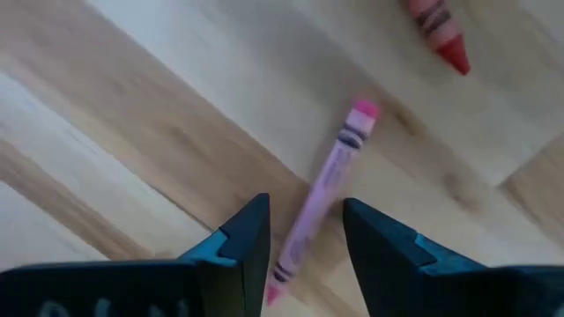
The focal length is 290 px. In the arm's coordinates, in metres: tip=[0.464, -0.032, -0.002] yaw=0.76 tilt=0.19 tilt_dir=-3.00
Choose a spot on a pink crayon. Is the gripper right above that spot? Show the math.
Pink crayon: at (328, 176)
Where the gripper would land: (315, 206)
Offset right in the picture ≈ 0.004 m
Offset up in the picture ≈ 0.013 m
Picture right, in the arm's axes = (cos(yaw), sin(yaw)) = (cos(0.76), sin(0.76)) = (0.725, 0.689)
Picture up, in the arm's axes = (-sin(yaw), cos(yaw)) = (-0.689, 0.725)
Move = offset right × picture right + offset up × picture up = 0.004 × (0.725, 0.689) + 0.013 × (-0.689, 0.725) = (-0.006, 0.012) m
Goal = tip + move = (0.464, -0.032) + (-0.006, 0.012) = (0.458, -0.020) m
Length of the move = √((-0.006)² + 0.012²) = 0.013 m
Lined up (within 0.02 m)? 0.013 < 0.02, so yes
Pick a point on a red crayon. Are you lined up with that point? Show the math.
Red crayon: at (438, 32)
Where the gripper would land: (315, 206)
Offset right in the picture ≈ 0.037 m
Offset up in the picture ≈ 0.062 m
Picture right, in the arm's axes = (cos(yaw), sin(yaw)) = (cos(0.76), sin(0.76)) = (0.725, 0.689)
Picture up, in the arm's axes = (-sin(yaw), cos(yaw)) = (-0.689, 0.725)
Move = offset right × picture right + offset up × picture up = 0.037 × (0.725, 0.689) + 0.062 × (-0.689, 0.725) = (-0.016, 0.070) m
Goal = tip + move = (0.464, -0.032) + (-0.016, 0.070) = (0.448, 0.038) m
Length of the move = √((-0.016)² + 0.070²) = 0.072 m
Lined up (within 0.02 m)? 0.072 ≥ 0.02, so no
